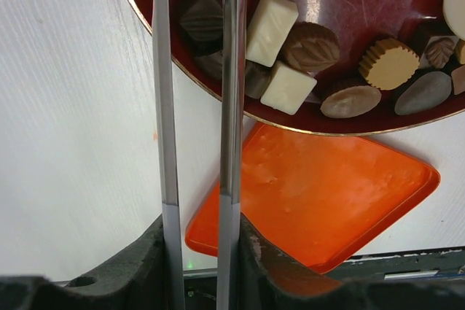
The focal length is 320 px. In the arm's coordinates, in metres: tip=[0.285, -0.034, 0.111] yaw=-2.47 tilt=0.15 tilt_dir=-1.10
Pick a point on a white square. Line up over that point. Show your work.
White square: pixel (293, 83)
Where the gripper would land: (198, 105)
Gap right in the image ≈ 0.058 m
Gap up in the image ≈ 0.025 m
Image right, in the arm's axes = (cos(yaw), sin(yaw)) = (cos(-2.47), sin(-2.47)) = (-0.783, -0.622)
Image up, in the arm's axes = (-sin(yaw), cos(yaw)) = (0.622, -0.783)
Move = gap right · image right + gap up · image up = 0.058 · (-0.783, -0.622) + 0.025 · (0.622, -0.783) = (-0.030, -0.056) m
New position = tip + move = (0.285, -0.034) + (-0.030, -0.056) = (0.255, -0.090) m
Length of the move = √((-0.030)² + (-0.056)²) = 0.064 m
Lined up already (within 0.02 m)? 0.064 ≥ 0.02, so no
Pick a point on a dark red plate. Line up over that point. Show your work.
Dark red plate: pixel (364, 21)
Where the gripper would land: (198, 105)
Gap right in the image ≈ 0.099 m
Gap up in the image ≈ 0.058 m
Image right, in the arm's axes = (cos(yaw), sin(yaw)) = (cos(-2.47), sin(-2.47)) = (-0.783, -0.622)
Image up, in the arm's axes = (-sin(yaw), cos(yaw)) = (0.622, -0.783)
Move = gap right · image right + gap up · image up = 0.099 · (-0.783, -0.622) + 0.058 · (0.622, -0.783) = (-0.041, -0.107) m
New position = tip + move = (0.285, -0.034) + (-0.041, -0.107) = (0.244, -0.141) m
Length of the move = √((-0.041)² + (-0.107)²) = 0.115 m
Lined up already (within 0.02 m)? 0.115 ≥ 0.02, so no
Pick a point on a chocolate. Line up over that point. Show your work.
Chocolate: pixel (423, 91)
Where the gripper would land: (198, 105)
Gap right in the image ≈ 0.144 m
Gap up in the image ≈ 0.019 m
Image right, in the arm's axes = (cos(yaw), sin(yaw)) = (cos(-2.47), sin(-2.47)) = (-0.783, -0.622)
Image up, in the arm's axes = (-sin(yaw), cos(yaw)) = (0.622, -0.783)
Move = gap right · image right + gap up · image up = 0.144 · (-0.783, -0.622) + 0.019 · (0.622, -0.783) = (-0.101, -0.104) m
New position = tip + move = (0.285, -0.034) + (-0.101, -0.104) = (0.184, -0.138) m
Length of the move = √((-0.101)² + (-0.104)²) = 0.145 m
Lined up already (within 0.02 m)? 0.145 ≥ 0.02, so no
